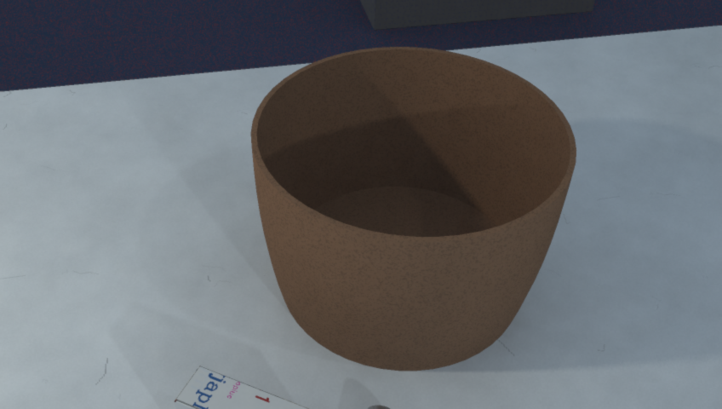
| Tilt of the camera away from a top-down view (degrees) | 49 |
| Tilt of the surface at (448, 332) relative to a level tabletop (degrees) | 83 |
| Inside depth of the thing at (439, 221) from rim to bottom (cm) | 9.3 |
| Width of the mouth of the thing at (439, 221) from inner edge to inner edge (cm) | 15.1 |
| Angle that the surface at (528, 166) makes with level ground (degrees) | 85 |
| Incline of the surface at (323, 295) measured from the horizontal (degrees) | 85 |
